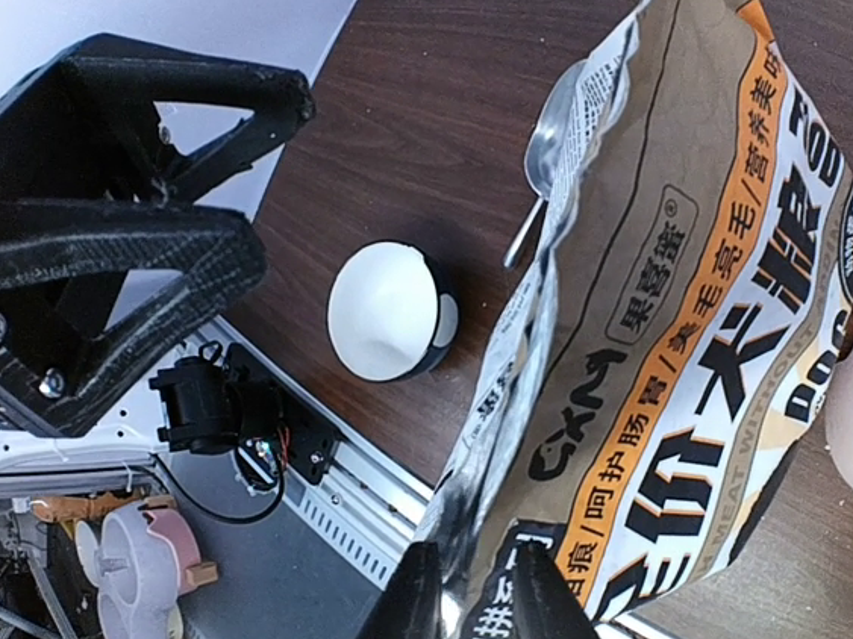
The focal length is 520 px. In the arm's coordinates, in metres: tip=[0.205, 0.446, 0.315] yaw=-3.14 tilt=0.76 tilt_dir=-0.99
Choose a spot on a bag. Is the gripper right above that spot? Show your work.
Bag: pixel (661, 358)
Going straight down, the gripper lands at: (476, 562)
Gap right in the image: about 0.030 m
Gap up in the image: about 0.041 m
Image right, in the arm's axes = (cos(yaw), sin(yaw)) = (cos(-3.14), sin(-3.14)) = (-1.000, -0.002)
Image up, in the arm's axes = (-sin(yaw), cos(yaw)) = (0.002, -1.000)
Move = gap right * image right + gap up * image up = 0.030 * (-1.000, -0.002) + 0.041 * (0.002, -1.000) = (-0.030, -0.041) m
Target = tip + move = (0.205, 0.446) + (-0.030, -0.041) = (0.175, 0.405) m
Length of the move = sqrt((-0.030)^2 + (-0.041)^2) = 0.051 m
Lined up (within 0.02 m)? 0.051 >= 0.02, so no
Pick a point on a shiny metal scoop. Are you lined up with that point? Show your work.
Shiny metal scoop: pixel (546, 140)
Going straight down, the gripper lands at: (476, 562)
Gap right in the image: about -0.065 m, after correcting for the viewing angle (in raw pixels, the point is right of the landing spot)
Gap up in the image: about 0.220 m
Image right, in the arm's axes = (cos(yaw), sin(yaw)) = (cos(-3.14), sin(-3.14)) = (-1.000, -0.002)
Image up, in the arm's axes = (-sin(yaw), cos(yaw)) = (0.002, -1.000)
Move = gap right * image right + gap up * image up = -0.065 * (-1.000, -0.002) + 0.220 * (0.002, -1.000) = (0.065, -0.220) m
Target = tip + move = (0.205, 0.446) + (0.065, -0.220) = (0.270, 0.226) m
Length of the move = sqrt(0.065^2 + (-0.220)^2) = 0.229 m
Lined up (within 0.02 m)? 0.229 >= 0.02, so no
